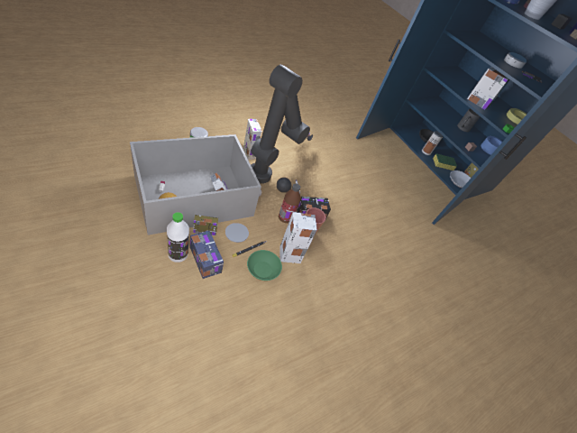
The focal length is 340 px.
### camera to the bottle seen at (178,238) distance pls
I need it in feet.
3.5

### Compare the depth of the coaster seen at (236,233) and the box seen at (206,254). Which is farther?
coaster

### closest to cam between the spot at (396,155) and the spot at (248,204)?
spot at (248,204)

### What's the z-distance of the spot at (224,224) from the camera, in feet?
4.3

